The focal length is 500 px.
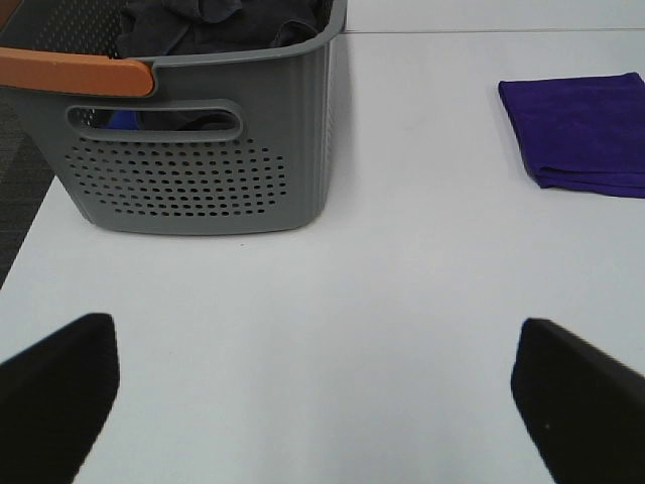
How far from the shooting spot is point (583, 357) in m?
0.097

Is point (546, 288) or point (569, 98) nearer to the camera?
point (546, 288)

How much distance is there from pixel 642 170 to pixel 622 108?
0.098 m

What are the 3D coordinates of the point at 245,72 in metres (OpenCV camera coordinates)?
(-0.048, -0.095, 0.322)

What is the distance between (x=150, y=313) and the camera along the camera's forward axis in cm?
41.7

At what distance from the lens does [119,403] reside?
1.207ft

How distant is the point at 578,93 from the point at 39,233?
0.589m

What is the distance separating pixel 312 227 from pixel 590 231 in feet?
0.828

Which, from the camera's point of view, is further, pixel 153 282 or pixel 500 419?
pixel 153 282

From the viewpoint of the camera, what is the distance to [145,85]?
314mm

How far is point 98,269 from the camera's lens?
44.7 cm

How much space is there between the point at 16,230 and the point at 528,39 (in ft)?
4.923

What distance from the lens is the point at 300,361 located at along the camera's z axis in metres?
0.384

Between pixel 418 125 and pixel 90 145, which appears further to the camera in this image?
pixel 418 125

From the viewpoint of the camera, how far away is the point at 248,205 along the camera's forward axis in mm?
430

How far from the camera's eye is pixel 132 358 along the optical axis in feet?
1.282

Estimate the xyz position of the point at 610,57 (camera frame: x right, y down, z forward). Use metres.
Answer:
(0.364, -0.204, 0.632)

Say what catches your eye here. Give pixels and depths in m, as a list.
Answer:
- orange handle [76, 71]: 0.312 m
